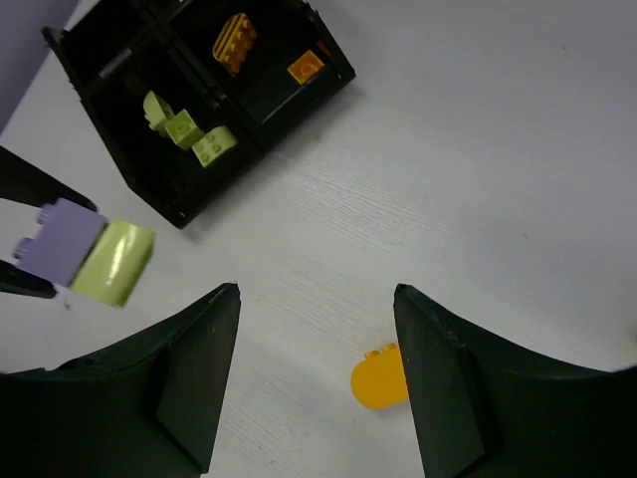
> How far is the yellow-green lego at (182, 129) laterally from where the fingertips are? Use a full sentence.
The side-to-side move that centers the gripper on the yellow-green lego at (182, 129) is 15.3 centimeters left.
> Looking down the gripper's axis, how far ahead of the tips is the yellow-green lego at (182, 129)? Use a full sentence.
In the pointing direction, the distance still to close between the jaws and the yellow-green lego at (182, 129) is 30.0 centimeters.
